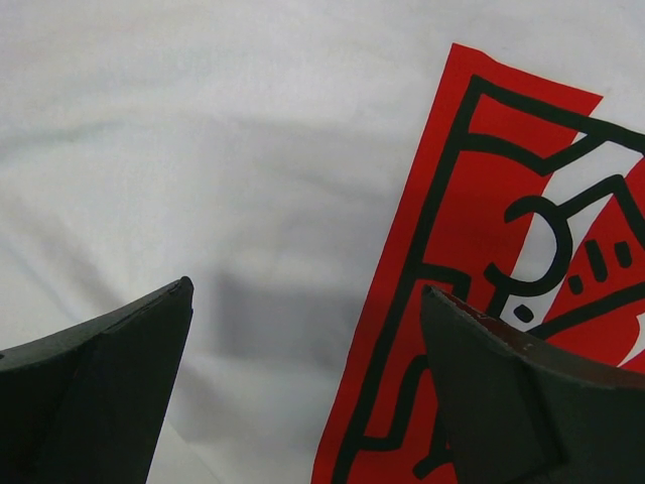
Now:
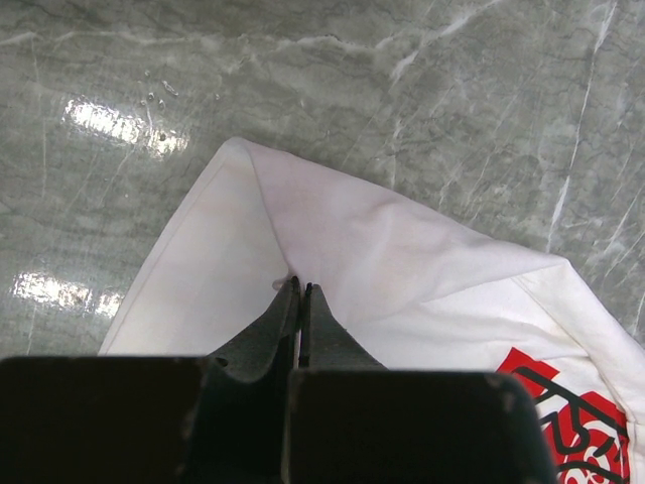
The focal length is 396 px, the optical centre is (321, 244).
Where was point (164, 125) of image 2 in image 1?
out of view
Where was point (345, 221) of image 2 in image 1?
out of view
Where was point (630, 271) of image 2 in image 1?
out of view
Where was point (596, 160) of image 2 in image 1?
out of view
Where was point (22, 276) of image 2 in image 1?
out of view
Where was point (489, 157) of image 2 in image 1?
out of view
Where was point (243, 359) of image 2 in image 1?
on the gripper
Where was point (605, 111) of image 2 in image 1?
out of view
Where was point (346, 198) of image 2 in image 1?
out of view
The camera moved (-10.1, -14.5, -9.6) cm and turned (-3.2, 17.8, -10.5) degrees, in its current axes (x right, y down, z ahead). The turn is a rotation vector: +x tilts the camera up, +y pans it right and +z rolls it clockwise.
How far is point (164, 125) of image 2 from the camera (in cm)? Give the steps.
In image 1: out of view, so can't triangulate
Depth by eye ≈ 18.6 cm
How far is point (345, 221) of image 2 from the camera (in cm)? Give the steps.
In image 1: out of view, so can't triangulate
Depth by eye ≈ 21.3 cm
